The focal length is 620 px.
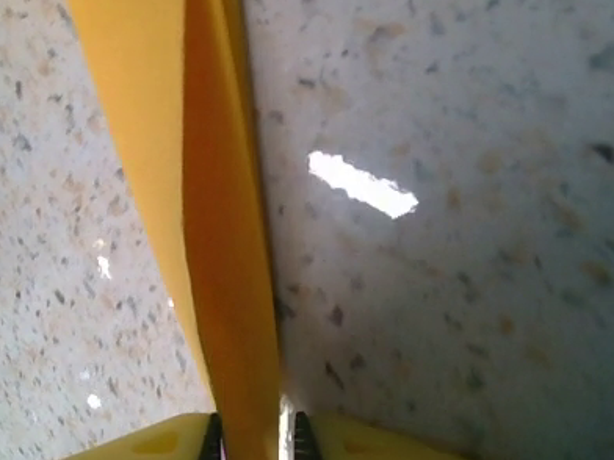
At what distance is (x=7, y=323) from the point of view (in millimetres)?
166

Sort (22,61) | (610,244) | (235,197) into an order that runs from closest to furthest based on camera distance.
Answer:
(610,244) → (235,197) → (22,61)

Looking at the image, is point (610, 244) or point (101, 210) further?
point (101, 210)

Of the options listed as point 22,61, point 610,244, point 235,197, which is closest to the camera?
point 610,244

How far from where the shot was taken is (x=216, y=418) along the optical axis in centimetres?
9.1

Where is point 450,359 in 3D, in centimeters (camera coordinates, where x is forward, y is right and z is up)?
(7.6, 1.7, -1.6)

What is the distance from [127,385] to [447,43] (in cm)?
10.2

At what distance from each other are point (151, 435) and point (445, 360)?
39 mm

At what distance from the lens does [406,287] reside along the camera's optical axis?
7.6cm

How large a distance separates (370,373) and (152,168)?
4.6 centimetres

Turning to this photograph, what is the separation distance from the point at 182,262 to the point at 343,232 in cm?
3.3

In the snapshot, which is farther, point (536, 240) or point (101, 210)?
point (101, 210)

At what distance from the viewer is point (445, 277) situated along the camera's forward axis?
7.2 centimetres

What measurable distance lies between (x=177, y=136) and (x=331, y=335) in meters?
0.036

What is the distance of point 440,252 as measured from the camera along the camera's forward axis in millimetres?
71

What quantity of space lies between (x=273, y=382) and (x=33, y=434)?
0.127 m

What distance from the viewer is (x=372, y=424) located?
88 mm

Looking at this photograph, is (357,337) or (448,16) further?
(357,337)

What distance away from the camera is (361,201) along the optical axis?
0.248ft

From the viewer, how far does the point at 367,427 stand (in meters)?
0.084

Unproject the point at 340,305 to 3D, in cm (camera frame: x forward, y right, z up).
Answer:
(8.4, 0.4, -1.0)

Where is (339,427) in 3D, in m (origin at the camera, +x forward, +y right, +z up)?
(0.083, 0.004, -0.027)

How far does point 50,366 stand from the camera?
0.510 ft
